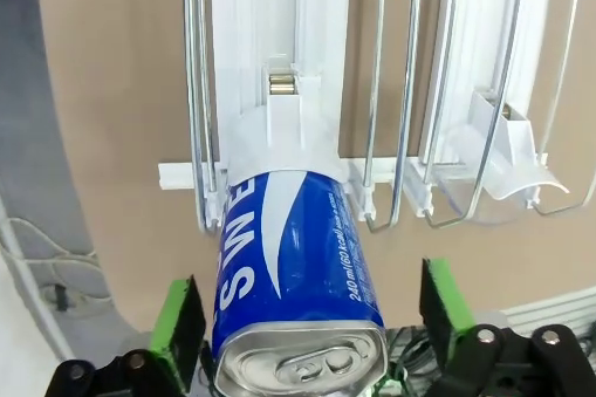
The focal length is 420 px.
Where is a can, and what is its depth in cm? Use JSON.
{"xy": [298, 335], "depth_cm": 10.3}
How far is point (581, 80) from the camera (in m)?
0.23
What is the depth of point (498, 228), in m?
0.29
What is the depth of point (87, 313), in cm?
153.9
